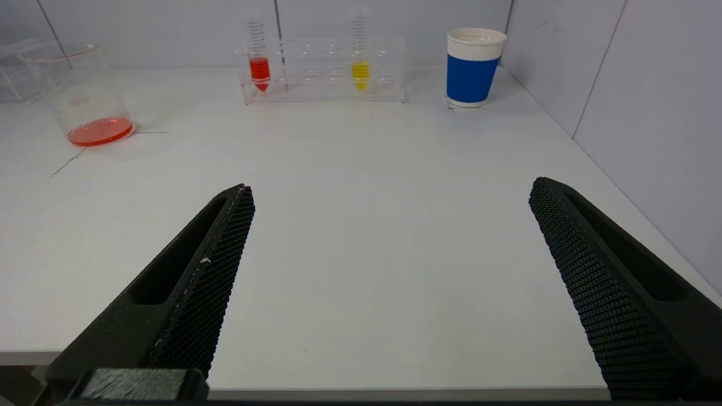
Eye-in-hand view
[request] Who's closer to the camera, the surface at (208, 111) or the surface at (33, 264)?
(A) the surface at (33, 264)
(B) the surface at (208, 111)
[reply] A
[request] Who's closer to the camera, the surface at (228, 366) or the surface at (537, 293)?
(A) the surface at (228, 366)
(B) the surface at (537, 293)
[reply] A
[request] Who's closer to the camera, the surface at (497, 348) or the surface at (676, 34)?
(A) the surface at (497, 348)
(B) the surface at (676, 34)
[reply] A
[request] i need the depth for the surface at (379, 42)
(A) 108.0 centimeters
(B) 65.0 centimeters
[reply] B
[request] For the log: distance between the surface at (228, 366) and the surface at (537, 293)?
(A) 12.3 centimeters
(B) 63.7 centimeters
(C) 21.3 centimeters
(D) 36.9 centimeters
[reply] C
